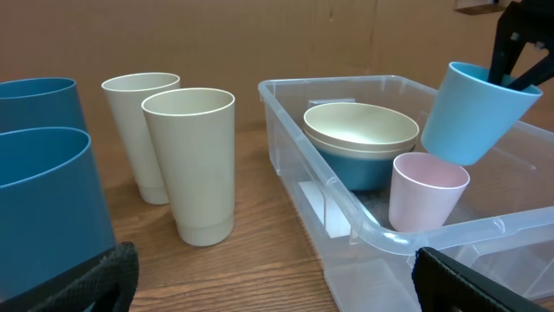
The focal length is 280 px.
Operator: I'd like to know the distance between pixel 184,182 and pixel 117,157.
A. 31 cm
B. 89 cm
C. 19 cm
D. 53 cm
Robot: A. 31 cm
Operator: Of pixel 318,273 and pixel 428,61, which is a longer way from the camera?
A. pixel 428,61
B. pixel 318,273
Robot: A. pixel 428,61
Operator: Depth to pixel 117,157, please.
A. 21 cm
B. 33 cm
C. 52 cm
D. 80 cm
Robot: C. 52 cm
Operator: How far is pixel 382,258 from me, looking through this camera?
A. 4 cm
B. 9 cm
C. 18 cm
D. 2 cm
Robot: C. 18 cm
